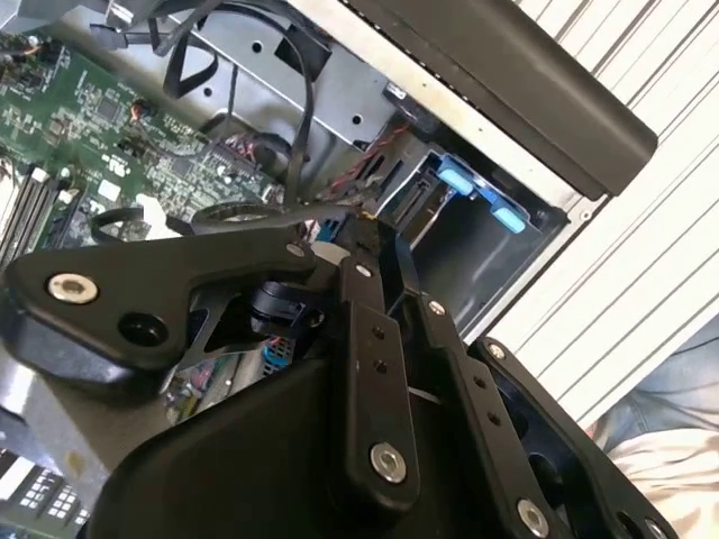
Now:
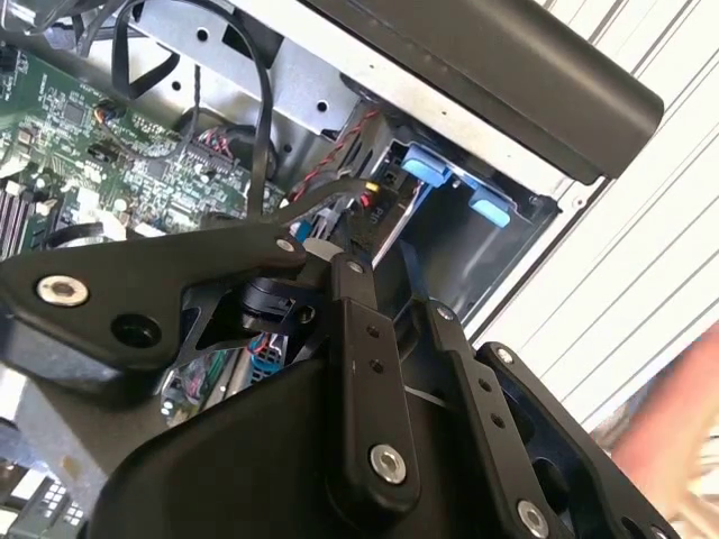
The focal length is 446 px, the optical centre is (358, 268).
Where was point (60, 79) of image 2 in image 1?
[99, 76]
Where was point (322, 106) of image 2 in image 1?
[357, 119]
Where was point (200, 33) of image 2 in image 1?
[255, 45]
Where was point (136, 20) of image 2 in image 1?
[199, 29]
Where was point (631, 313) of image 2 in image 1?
[607, 335]
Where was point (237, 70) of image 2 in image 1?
[282, 80]
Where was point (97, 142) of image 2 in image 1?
[126, 137]
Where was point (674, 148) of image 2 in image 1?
[650, 186]
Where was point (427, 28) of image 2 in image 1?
[474, 58]
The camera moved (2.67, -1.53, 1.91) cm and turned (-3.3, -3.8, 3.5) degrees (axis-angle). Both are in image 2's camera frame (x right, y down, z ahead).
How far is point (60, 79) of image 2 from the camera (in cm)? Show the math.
Match in image 1: (99, 76)
Lens distortion: small
Without the rotation = (99, 76) rotated by (3.3, 3.8, -3.5) degrees = (120, 68)
Disparity in x = 120 - 60 = 60 px
Pixels from centre = 120 - 358 = -238 px
Depth = (focal length · move right - pixels from centre · move ahead) / disparity = (446 · 2.67 - (-238) · 1.91) / 60 = (1190.82 - (-454.58)) / 60 = 1645.4 / 60 = 27.4 cm
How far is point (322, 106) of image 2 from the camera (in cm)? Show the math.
Match in image 1: (357, 119)
Lens distortion: small
Without the rotation = (357, 119) rotated by (3.3, 3.8, -3.5) degrees = (377, 89)
Disparity in x = 377 - 322 = 55 px
Pixels from centre = 377 - 358 = 19 px
Depth = (focal length · move right - pixels from centre · move ahead) / disparity = (446 · 2.67 - 19 · 1.91) / 55 = (1190.82 - 36.29) / 55 = 1154.53 / 55 = 21.0 cm
